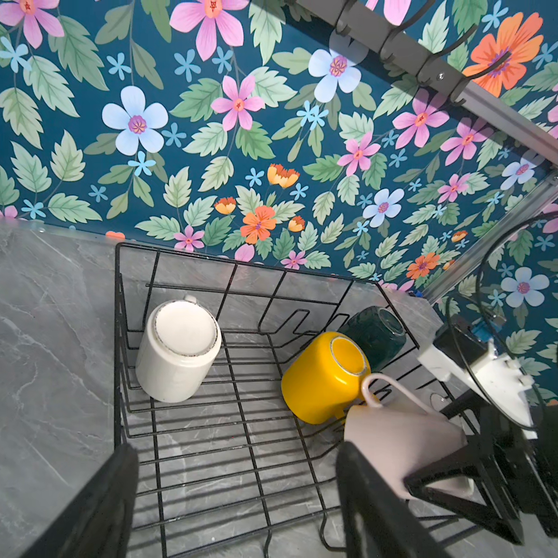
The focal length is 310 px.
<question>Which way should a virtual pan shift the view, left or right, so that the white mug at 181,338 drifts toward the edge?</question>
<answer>Right</answer>
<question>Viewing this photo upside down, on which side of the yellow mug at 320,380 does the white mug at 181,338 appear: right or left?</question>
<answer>Right</answer>
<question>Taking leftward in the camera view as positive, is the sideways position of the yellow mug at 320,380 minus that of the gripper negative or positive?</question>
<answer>Negative</answer>
